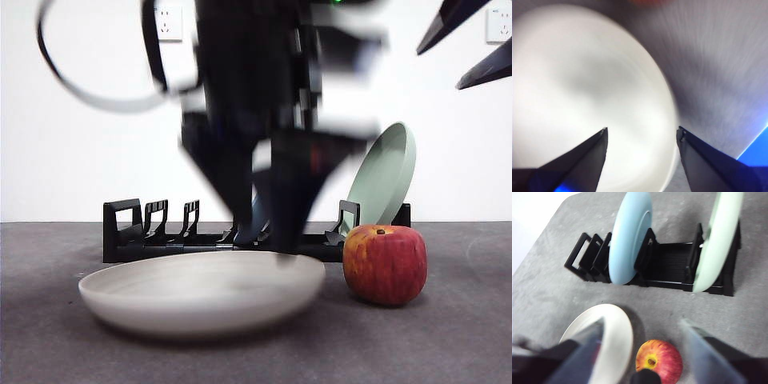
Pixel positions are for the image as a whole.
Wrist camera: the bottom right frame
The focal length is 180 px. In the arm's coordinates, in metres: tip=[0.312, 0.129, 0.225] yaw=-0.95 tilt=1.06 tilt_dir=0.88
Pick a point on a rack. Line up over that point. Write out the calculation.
Rack: at (667, 268)
Where the gripper would land: (695, 376)
Gap right in the image ≈ -0.024 m
Gap up in the image ≈ 0.225 m
Image right, in the arm's axes = (cos(yaw), sin(yaw)) = (cos(-0.95), sin(-0.95)) = (0.582, -0.813)
Image up, in the arm's axes = (-sin(yaw), cos(yaw)) = (0.813, 0.582)
Move = gap right * image right + gap up * image up = -0.024 * (0.582, -0.813) + 0.225 * (0.813, 0.582) = (0.169, 0.150) m
Target = tip + move = (0.312, 0.129) + (0.169, 0.150) = (0.481, 0.279) m
Length of the move = sqrt(0.169^2 + 0.150^2) = 0.226 m
Already lined up (within 0.02 m)? 0.226 >= 0.02, so no
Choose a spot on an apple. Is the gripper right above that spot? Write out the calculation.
Apple: at (662, 360)
Where the gripper would land: (695, 376)
Gap right in the image ≈ -0.035 m
Gap up in the image ≈ 0.011 m
Image right, in the arm's axes = (cos(yaw), sin(yaw)) = (cos(-0.95), sin(-0.95)) = (0.582, -0.813)
Image up, in the arm's axes = (-sin(yaw), cos(yaw)) = (0.813, 0.582)
Move = gap right * image right + gap up * image up = -0.035 * (0.582, -0.813) + 0.011 * (0.813, 0.582) = (-0.011, 0.035) m
Target = tip + move = (0.312, 0.129) + (-0.011, 0.035) = (0.301, 0.164) m
Length of the move = sqrt((-0.011)^2 + 0.035^2) = 0.037 m
Lined up (within 0.02 m)? 0.037 >= 0.02, so no
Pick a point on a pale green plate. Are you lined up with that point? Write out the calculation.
Pale green plate: at (716, 240)
Where the gripper would land: (695, 376)
Gap right in the image ≈ 0.071 m
Gap up in the image ≈ 0.110 m
Image right, in the arm's axes = (cos(yaw), sin(yaw)) = (cos(-0.95), sin(-0.95)) = (0.582, -0.813)
Image up, in the arm's axes = (-sin(yaw), cos(yaw)) = (0.813, 0.582)
Move = gap right * image right + gap up * image up = 0.071 * (0.582, -0.813) + 0.110 * (0.813, 0.582) = (0.131, 0.006) m
Target = tip + move = (0.312, 0.129) + (0.131, 0.006) = (0.443, 0.135) m
Length of the move = sqrt(0.131^2 + 0.006^2) = 0.131 m
Lined up (within 0.02 m)? 0.131 >= 0.02, so no
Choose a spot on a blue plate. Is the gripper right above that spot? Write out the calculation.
Blue plate: at (630, 236)
Where the gripper would land: (695, 376)
Gap right in the image ≈ -0.045 m
Gap up in the image ≈ 0.181 m
Image right, in the arm's axes = (cos(yaw), sin(yaw)) = (cos(-0.95), sin(-0.95)) = (0.582, -0.813)
Image up, in the arm's axes = (-sin(yaw), cos(yaw)) = (0.813, 0.582)
Move = gap right * image right + gap up * image up = -0.045 * (0.582, -0.813) + 0.181 * (0.813, 0.582) = (0.121, 0.142) m
Target = tip + move = (0.312, 0.129) + (0.121, 0.142) = (0.433, 0.271) m
Length of the move = sqrt(0.121^2 + 0.142^2) = 0.187 m
Lined up (within 0.02 m)? 0.187 >= 0.02, so no
